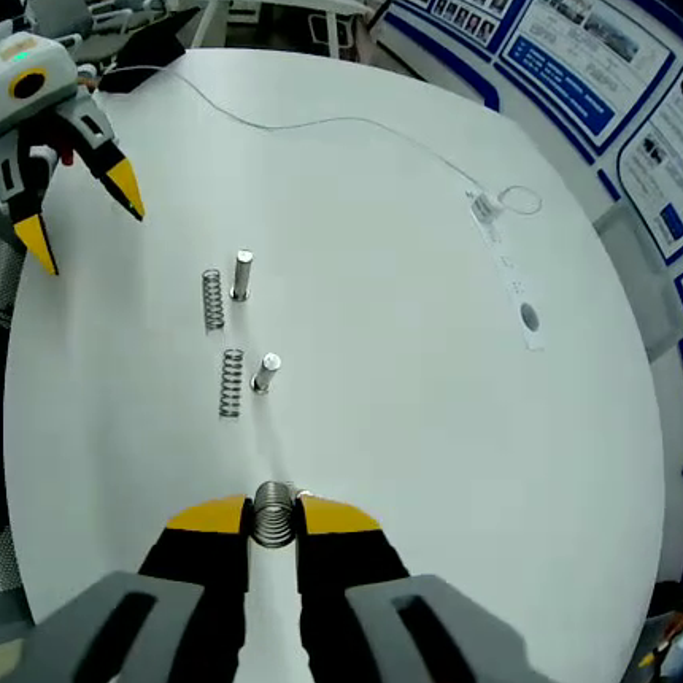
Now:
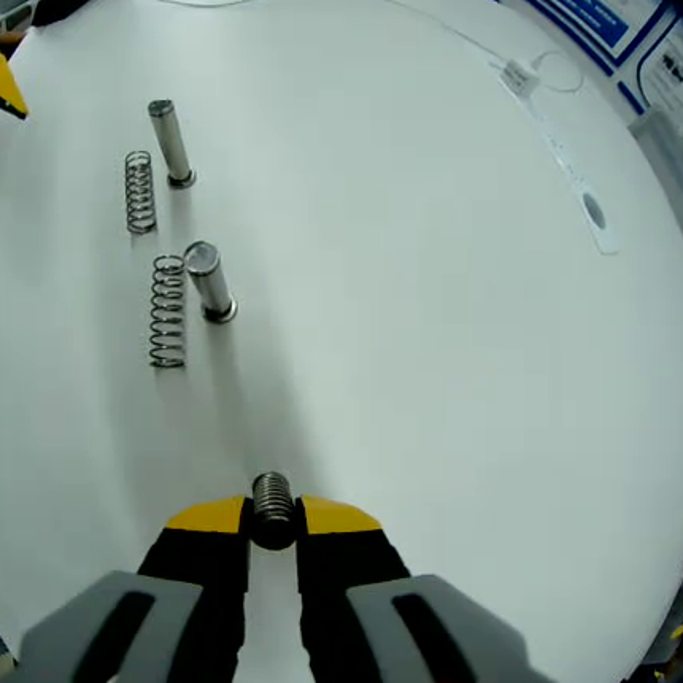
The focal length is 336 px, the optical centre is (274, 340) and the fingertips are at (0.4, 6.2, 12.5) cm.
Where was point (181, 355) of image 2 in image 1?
[238, 409]
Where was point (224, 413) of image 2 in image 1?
[261, 445]
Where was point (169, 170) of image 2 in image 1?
[234, 289]
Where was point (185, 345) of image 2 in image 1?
[240, 403]
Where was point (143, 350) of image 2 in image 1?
[215, 405]
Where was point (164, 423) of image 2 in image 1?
[223, 449]
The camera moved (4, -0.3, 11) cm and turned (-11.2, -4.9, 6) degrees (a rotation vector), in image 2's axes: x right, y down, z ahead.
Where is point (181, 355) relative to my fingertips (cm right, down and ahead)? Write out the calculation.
In image 1: (238, 409)
Lens distortion: small
Without the rotation = (238, 409) rotated by (11.2, 4.9, -6) degrees = (271, 344)
Disparity in x = 271 - 181 = 90 px
Pixels from centre = 271 - 274 = -3 px
Depth = (focal length · move right - pixels from centre · move ahead) / disparity = (336 · 4 - (-3) · 11) / 90 = (1344 - (-33)) / 90 = 1377 / 90 = 15.3 cm
Right of the camera = (x - centre x) · depth / focal length = (181 - 274) · 15.3 / 336 = -4.2 cm
Down from the camera = (y - centre y) · depth / focal length = (355 - 340) · 15.3 / 336 = 0.7 cm
From the fingertips = (right, down, depth) - fingertips = (-4.2, 0.7, 15.3) - (0.4, 6.2, 12.5) = (-4.6, -5.5, 2.8) cm
Would closing now pinch that exact spot? no
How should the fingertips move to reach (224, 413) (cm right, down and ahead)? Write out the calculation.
In image 1: (261, 445)
Lens distortion: small
Without the rotation = (261, 445) rotated by (11.2, 4.9, -6) degrees = (297, 376)
Disparity in x = 297 - 224 = 73 px
Pixels from centre = 297 - 274 = 23 px
Depth = (focal length · move right - pixels from centre · move ahead) / disparity = (336 · 4 - 23 · 11) / 73 = (1344 - 253) / 73 = 1091 / 73 = 14.9 cm
Right of the camera = (x - centre x) · depth / focal length = (224 - 274) · 14.9 / 336 = -2.2 cm
Down from the camera = (y - centre y) · depth / focal length = (413 - 340) · 14.9 / 336 = 3.2 cm
From the fingertips = (right, down, depth) - fingertips = (-2.2, 3.2, 14.9) - (0.4, 6.2, 12.5) = (-2.6, -3.0, 2.4) cm
Would closing now pinch that exact spot? no
